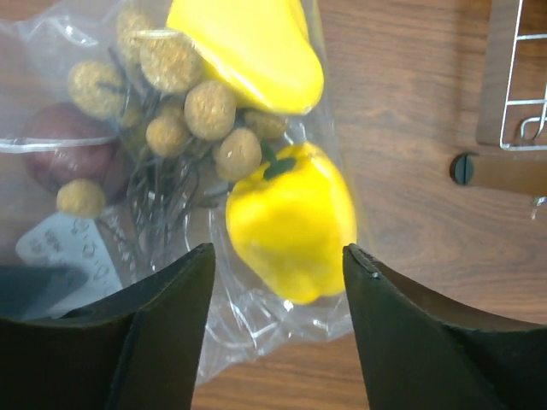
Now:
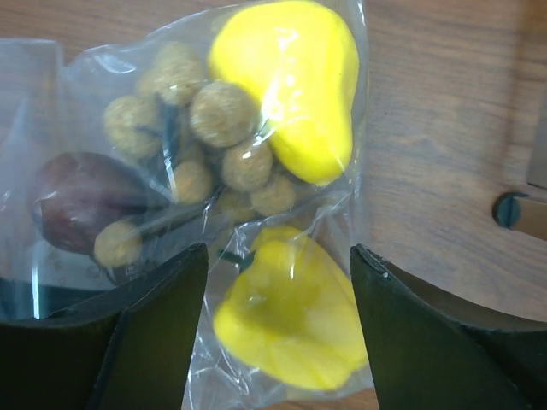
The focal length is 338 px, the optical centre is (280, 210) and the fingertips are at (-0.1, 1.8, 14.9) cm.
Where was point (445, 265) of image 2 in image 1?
[414, 224]
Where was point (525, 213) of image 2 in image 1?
[478, 169]
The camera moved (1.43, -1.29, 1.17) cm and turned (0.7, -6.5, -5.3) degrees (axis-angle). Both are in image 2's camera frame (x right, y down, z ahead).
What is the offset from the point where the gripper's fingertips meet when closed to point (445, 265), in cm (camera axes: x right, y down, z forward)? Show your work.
Same point in image 1: (414, 224)
Lens distortion: small
Without the rotation = (414, 224) rotated by (-0.7, 6.5, 5.3) degrees = (459, 244)
Shift in y = 244 - 265 = -21 px
Pixels from centre = 244 - 210 = 34 px
Depth = (focal length * move down - pixels from centre * move ahead) / shift = (338 * (-1.29) - 34 * 1.17) / (-21) = (-436.02 - 39.78) / (-21) = -475.8 / (-21) = 22.7 cm
Right of the camera = (x - centre x) * depth / focal length = (445 - 280) * 22.7 / 338 = 11.1 cm
Down from the camera = (y - centre y) * depth / focal length = (265 - 210) * 22.7 / 338 = 3.7 cm
From the fingertips = (right, down, depth) - fingertips = (11.1, 3.7, 22.7) - (-0.1, 1.8, 14.9) = (11.2, 1.9, 7.8) cm
Would the fingertips close on that exact spot? no
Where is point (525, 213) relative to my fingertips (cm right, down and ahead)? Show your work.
Same point in image 1: (478, 169)
Lens distortion: small
Without the rotation = (478, 169) rotated by (-0.7, 6.5, 5.3) degrees = (536, 192)
Shift in y = 192 - 213 = -21 px
Pixels from centre = 192 - 210 = -18 px
Depth = (focal length * move down - pixels from centre * move ahead) / shift = (338 * (-1.29) - (-18) * 1.17) / (-21) = (-436.02 - (-21.06)) / (-21) = -414.96 / (-21) = 19.8 cm
Right of the camera ≈ 14.6 cm
Down from the camera ≈ 0.2 cm
From the fingertips = (right, down, depth) - fingertips = (14.6, 0.2, 19.8) - (-0.1, 1.8, 14.9) = (14.7, -1.6, 4.9) cm
Would the fingertips close on that exact spot? no
